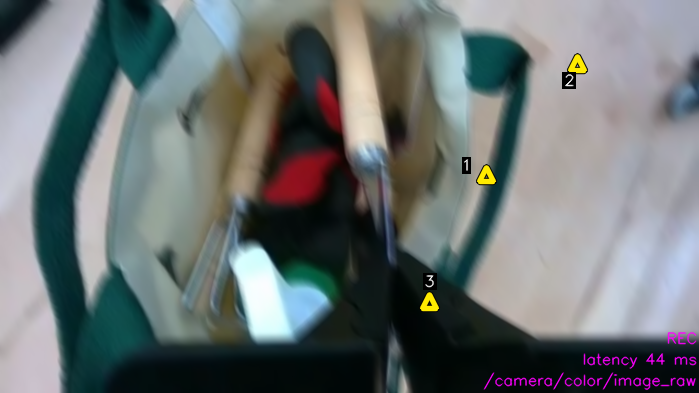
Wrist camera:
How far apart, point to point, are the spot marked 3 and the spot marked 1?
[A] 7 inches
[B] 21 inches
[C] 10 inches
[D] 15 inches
C

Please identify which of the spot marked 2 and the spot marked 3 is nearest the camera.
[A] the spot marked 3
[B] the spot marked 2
A

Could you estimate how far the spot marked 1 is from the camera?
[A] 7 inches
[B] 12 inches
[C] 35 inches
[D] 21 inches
B

